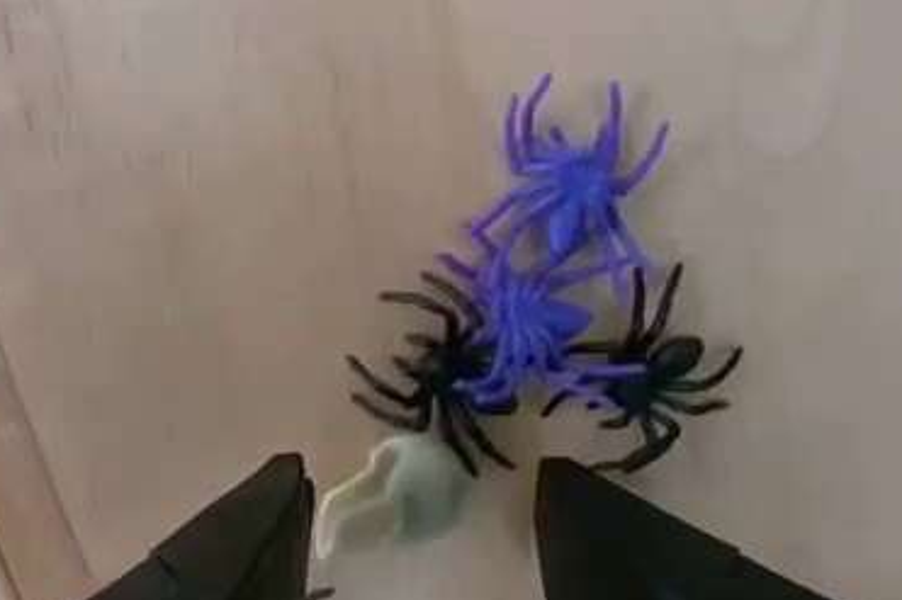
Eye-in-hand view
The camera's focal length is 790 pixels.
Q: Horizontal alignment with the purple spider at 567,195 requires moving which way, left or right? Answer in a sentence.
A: To grasp the purple spider at 567,195, the jaws have to slide right.
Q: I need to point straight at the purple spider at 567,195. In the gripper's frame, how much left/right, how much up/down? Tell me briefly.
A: Go 2.1cm to the right and 3.8cm up.
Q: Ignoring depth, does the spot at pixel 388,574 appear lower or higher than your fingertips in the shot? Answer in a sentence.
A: In the shot, the spot at pixel 388,574 appears lower than the fingertips.
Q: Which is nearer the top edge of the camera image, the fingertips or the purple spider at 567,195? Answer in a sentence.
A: The purple spider at 567,195 is nearer the top of the camera image than the fingertips.
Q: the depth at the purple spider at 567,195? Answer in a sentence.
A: In camera coordinates, the purple spider at 567,195 has a depth of 11.7cm.
